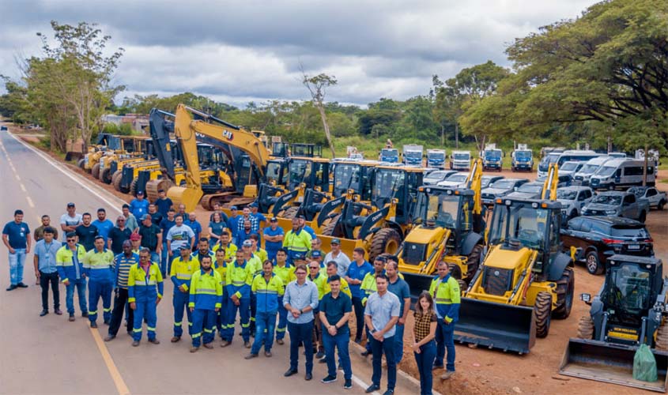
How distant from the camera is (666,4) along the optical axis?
22.7m

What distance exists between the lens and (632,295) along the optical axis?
10633 millimetres

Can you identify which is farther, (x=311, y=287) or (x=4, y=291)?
(x=4, y=291)

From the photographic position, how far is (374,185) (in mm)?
17172

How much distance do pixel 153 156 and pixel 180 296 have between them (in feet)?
80.6

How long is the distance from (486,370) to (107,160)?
3074 cm

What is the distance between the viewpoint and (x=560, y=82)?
24516 millimetres

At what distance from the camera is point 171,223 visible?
1457cm

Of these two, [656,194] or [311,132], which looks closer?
[656,194]

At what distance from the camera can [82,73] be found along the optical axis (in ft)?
167

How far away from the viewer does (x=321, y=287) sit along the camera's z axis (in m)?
9.30

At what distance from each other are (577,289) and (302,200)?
8.54m

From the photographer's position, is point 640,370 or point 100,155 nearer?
point 640,370

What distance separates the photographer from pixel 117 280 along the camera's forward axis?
10.1 meters

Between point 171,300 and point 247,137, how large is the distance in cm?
1185

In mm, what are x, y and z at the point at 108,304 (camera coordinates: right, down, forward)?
(-3910, 1859, 10867)

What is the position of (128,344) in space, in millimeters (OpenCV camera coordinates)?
(-3287, 2358, 10016)

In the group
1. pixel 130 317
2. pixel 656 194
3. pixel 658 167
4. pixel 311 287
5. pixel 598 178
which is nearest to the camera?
pixel 311 287

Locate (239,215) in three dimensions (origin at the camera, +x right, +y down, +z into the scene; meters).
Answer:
(-2.27, 0.43, 14.97)

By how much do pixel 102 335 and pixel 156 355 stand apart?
1415mm

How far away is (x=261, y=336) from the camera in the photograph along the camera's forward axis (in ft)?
31.2

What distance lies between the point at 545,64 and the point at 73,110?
4422 centimetres

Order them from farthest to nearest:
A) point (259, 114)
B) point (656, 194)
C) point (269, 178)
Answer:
point (259, 114) > point (656, 194) > point (269, 178)
